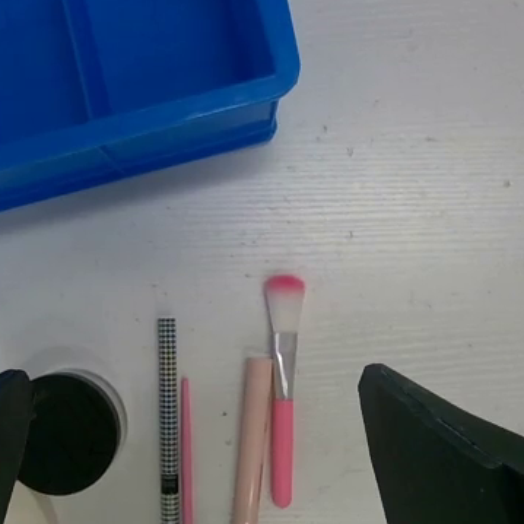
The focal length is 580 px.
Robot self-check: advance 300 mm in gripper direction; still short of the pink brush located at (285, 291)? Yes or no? No.
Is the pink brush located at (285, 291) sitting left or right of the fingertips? right
